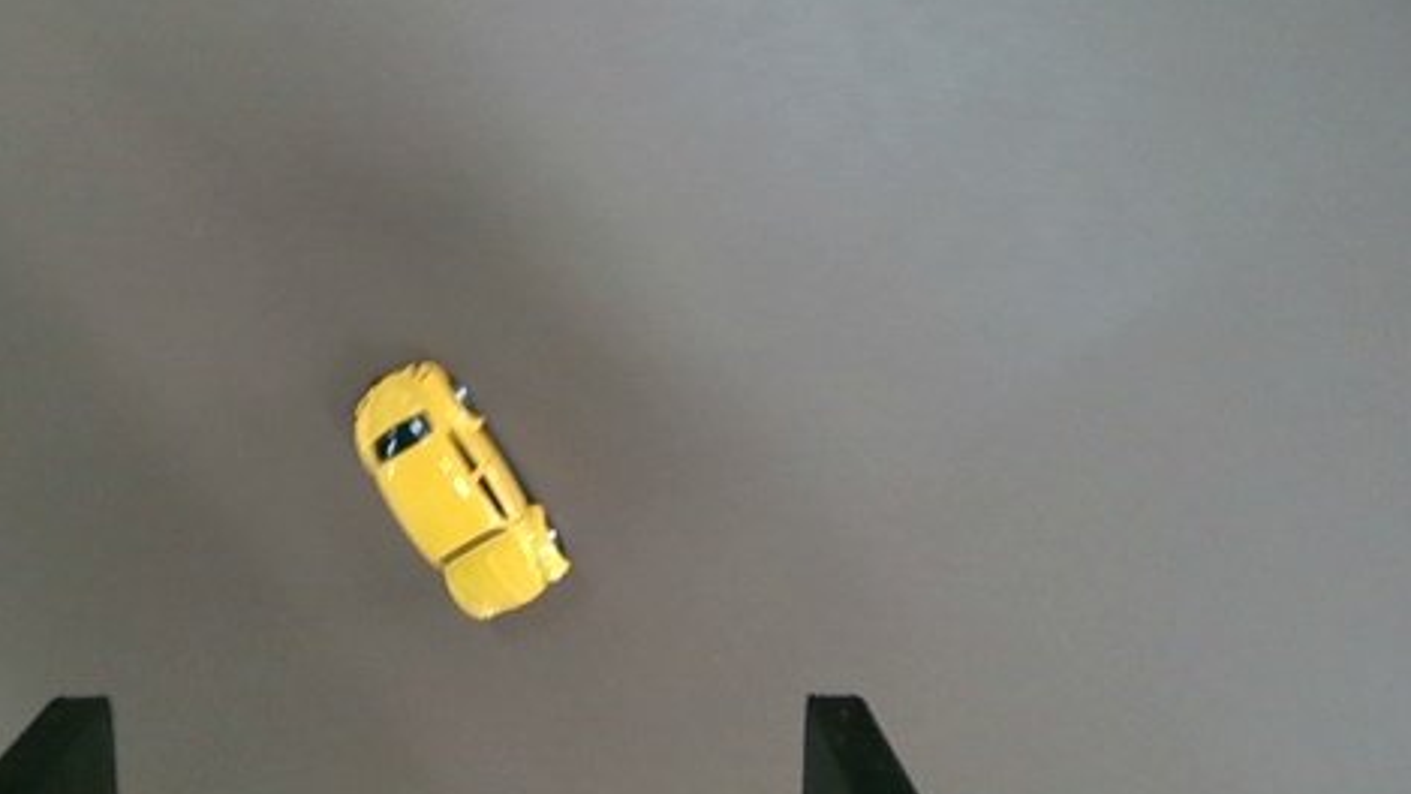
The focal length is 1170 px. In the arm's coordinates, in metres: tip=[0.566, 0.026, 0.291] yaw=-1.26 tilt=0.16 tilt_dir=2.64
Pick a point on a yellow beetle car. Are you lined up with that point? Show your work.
Yellow beetle car: at (470, 518)
Where the gripper would land: (599, 283)
Offset right in the picture ≈ -0.047 m
Offset up in the picture ≈ -0.083 m
Picture right, in the arm's axes = (cos(yaw), sin(yaw)) = (cos(-1.26), sin(-1.26)) = (0.306, -0.952)
Picture up, in the arm's axes = (-sin(yaw), cos(yaw)) = (0.952, 0.306)
Move = offset right × picture right + offset up × picture up = -0.047 × (0.306, -0.952) + (-0.083) × (0.952, 0.306) = (-0.093, 0.019) m
Target = tip + move = (0.566, 0.026) + (-0.093, 0.019) = (0.473, 0.045) m
Distance to move = √((-0.093)² + 0.019²) = 0.095 m
Lined up (within 0.02 m)? 0.095 ≥ 0.02, so no
